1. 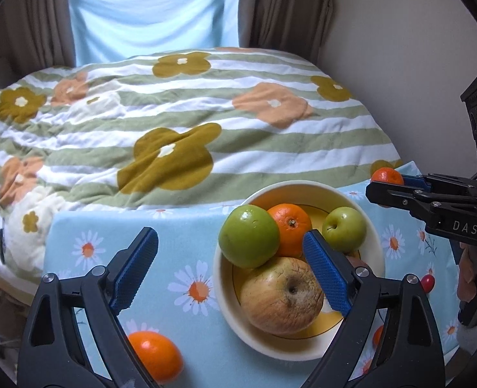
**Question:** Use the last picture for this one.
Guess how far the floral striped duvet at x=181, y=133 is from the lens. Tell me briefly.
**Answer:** 21.3 inches or so.

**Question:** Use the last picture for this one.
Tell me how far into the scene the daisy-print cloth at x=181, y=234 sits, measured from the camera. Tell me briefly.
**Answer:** Around 8.6 inches.

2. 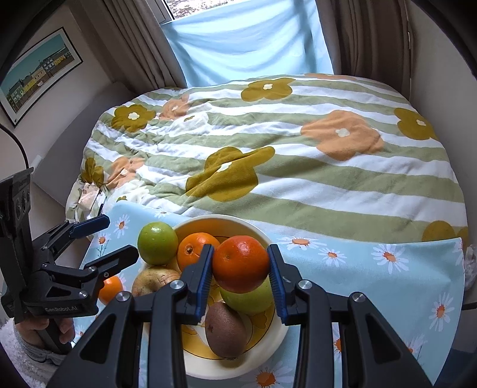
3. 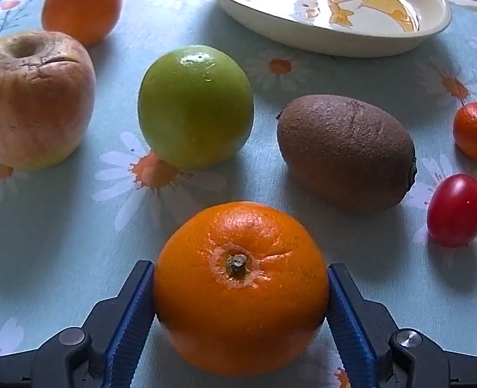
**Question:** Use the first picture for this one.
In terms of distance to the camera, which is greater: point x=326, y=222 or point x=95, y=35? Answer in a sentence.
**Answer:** The more distant is point x=95, y=35.

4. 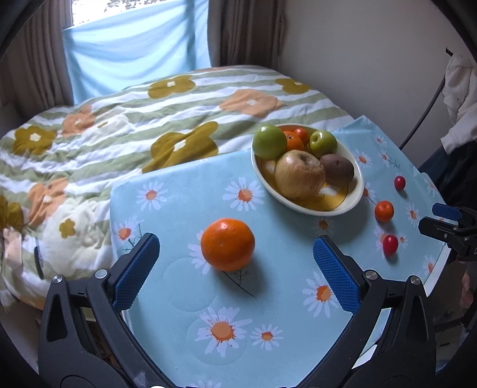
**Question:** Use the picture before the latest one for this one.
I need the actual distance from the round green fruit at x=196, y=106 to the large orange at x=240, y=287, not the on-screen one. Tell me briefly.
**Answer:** roughly 2.9 inches

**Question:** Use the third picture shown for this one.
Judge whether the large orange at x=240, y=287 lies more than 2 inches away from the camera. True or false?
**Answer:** true

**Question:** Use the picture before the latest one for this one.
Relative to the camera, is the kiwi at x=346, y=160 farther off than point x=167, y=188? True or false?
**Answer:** false

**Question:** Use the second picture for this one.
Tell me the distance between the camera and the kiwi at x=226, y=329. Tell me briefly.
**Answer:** 5.6 inches from the camera.

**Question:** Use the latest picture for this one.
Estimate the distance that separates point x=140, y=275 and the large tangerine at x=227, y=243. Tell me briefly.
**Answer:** Around 4.3 inches, point to point.

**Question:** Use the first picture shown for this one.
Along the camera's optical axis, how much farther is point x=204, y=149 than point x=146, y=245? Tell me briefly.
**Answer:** Something like 15.3 inches.

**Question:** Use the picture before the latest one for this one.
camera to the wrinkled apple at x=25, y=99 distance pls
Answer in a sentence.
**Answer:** It's 4.7 inches away.

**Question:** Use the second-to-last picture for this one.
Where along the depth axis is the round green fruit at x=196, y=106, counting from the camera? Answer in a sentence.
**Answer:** I'd estimate 5.3 inches.

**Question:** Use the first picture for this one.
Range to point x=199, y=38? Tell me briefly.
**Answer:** About 39.1 inches.

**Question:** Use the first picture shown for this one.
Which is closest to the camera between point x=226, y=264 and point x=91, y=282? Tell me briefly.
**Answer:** Looks like point x=91, y=282.

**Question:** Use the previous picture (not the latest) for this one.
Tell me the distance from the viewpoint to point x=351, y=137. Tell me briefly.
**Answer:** Estimated at 5.3 inches.

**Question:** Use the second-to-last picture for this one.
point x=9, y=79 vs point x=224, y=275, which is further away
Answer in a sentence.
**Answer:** I think point x=9, y=79.

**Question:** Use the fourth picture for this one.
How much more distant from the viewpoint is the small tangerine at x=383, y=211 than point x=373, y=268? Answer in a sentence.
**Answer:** The small tangerine at x=383, y=211 is 1.3 inches farther back.

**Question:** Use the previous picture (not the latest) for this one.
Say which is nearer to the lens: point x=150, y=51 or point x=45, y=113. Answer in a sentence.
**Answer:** That's point x=45, y=113.

